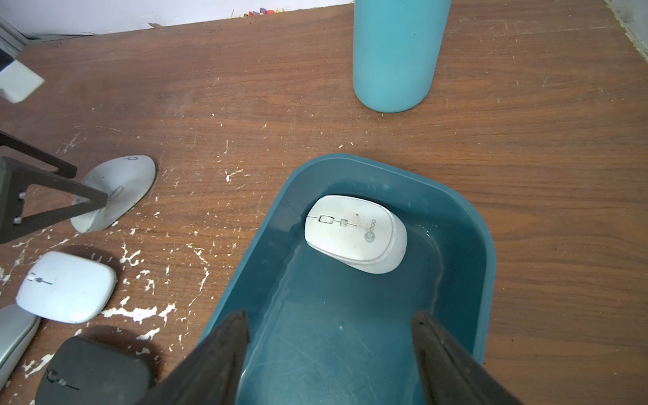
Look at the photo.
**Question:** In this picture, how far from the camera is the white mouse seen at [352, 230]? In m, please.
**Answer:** 0.204 m.

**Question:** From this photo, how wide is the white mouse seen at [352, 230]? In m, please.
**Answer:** 0.057 m.

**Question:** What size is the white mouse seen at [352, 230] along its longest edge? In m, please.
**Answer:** 0.096 m.

